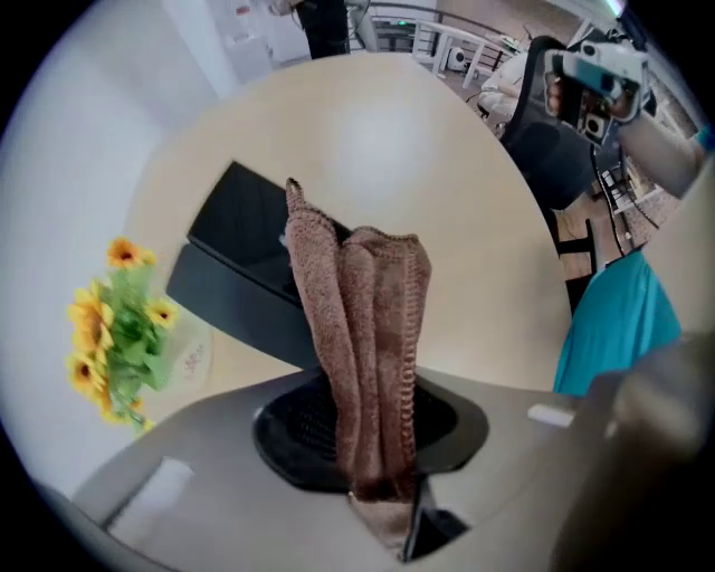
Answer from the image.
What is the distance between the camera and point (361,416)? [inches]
2.6
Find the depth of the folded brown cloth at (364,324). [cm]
7.3
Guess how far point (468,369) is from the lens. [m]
0.178
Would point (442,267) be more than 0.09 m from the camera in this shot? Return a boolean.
True
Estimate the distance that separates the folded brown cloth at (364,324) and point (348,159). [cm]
22.9
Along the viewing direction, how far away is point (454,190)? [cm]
20.0
